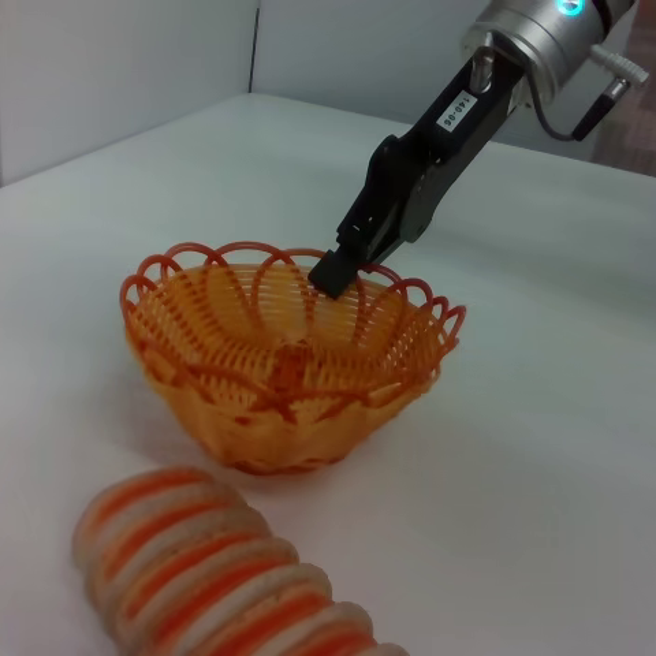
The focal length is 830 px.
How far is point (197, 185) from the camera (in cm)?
62.5
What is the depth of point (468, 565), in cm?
30.4
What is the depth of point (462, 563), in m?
0.304
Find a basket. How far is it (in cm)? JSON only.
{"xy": [280, 422], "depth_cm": 29.5}
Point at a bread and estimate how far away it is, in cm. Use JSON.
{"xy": [208, 571], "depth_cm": 24.7}
